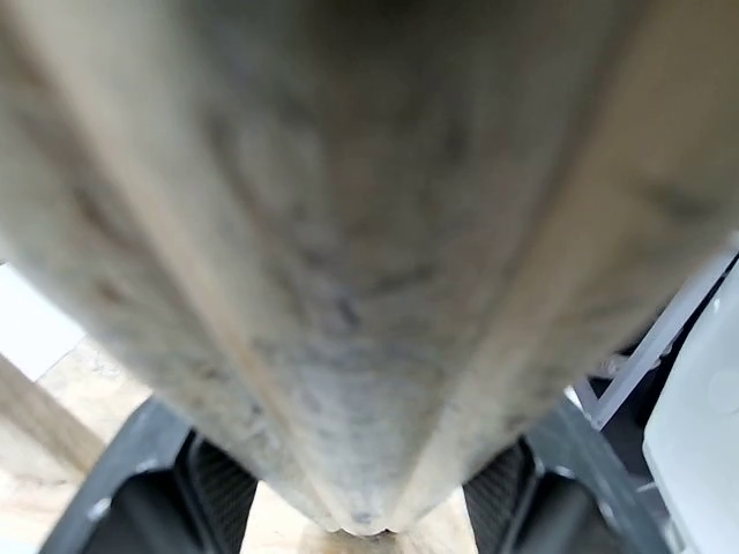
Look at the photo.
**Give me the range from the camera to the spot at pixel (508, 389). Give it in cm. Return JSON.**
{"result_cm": 3.8}

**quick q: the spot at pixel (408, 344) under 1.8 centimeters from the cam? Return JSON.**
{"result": false}

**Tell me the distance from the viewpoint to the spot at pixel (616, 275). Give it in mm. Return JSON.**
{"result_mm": 29}

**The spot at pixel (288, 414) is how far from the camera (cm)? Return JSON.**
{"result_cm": 4.3}

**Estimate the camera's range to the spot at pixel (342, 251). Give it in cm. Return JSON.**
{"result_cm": 2.8}

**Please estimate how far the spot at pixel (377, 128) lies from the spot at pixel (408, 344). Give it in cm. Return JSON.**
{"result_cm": 1.9}

